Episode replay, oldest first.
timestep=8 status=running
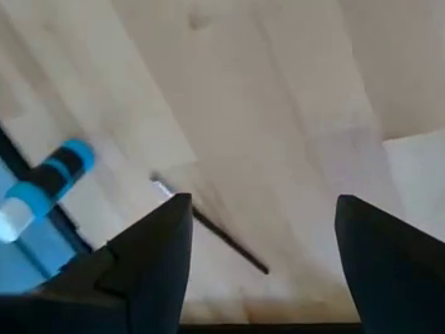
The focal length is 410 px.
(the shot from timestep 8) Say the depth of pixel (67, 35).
Around 30.5 centimeters.

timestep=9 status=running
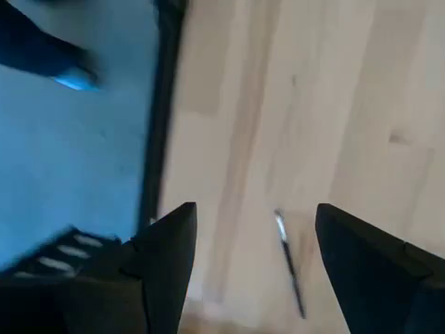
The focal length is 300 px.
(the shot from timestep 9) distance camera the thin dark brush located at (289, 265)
Around 35.8 centimeters.

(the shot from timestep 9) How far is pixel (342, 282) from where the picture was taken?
Around 8.5 centimeters.

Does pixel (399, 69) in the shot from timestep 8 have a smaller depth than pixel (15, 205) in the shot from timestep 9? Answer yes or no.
Yes.

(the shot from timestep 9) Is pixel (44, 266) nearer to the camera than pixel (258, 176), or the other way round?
Pixel (258, 176).

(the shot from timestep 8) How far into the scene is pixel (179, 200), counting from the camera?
Around 10.2 centimeters.

